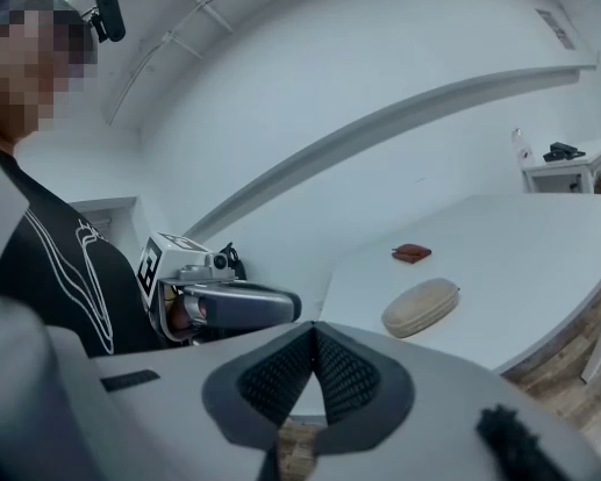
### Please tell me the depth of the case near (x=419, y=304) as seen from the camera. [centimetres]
27.1 centimeters

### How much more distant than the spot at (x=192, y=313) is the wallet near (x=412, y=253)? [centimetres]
40.1 centimeters

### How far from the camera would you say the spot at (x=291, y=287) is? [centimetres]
138.3 centimeters

